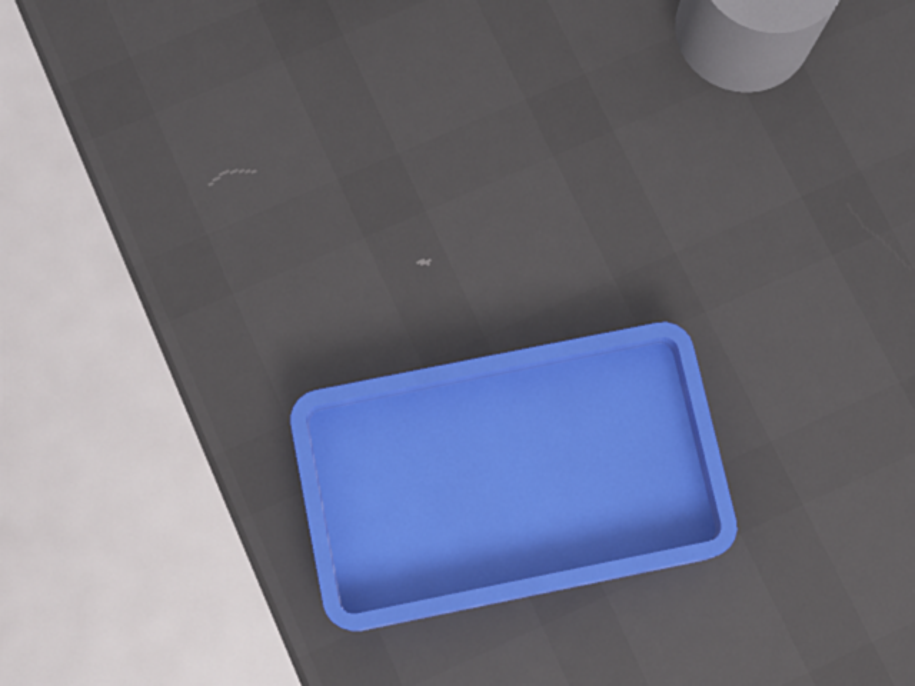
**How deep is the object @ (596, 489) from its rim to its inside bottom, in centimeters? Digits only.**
0.8

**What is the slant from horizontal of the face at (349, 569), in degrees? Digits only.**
0

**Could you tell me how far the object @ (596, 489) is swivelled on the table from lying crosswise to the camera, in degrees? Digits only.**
11

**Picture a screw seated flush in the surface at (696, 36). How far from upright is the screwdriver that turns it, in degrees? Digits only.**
90

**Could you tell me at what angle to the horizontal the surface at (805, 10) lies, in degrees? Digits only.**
0

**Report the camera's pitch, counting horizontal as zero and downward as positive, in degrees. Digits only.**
77

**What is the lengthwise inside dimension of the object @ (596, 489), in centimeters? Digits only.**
8.9

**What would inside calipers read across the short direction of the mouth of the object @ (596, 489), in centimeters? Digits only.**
4.9

